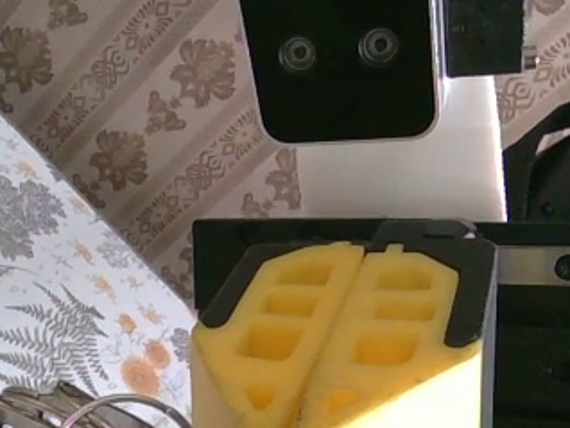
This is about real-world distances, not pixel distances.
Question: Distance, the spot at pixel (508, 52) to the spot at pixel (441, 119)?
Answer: 2.3 cm.

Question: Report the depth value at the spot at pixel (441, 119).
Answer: 17.4 cm.

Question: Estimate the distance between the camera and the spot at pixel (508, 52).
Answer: 15.7 cm.

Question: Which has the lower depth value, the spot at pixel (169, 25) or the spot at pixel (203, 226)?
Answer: The spot at pixel (203, 226).

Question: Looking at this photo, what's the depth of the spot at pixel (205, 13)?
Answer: 68.8 cm.

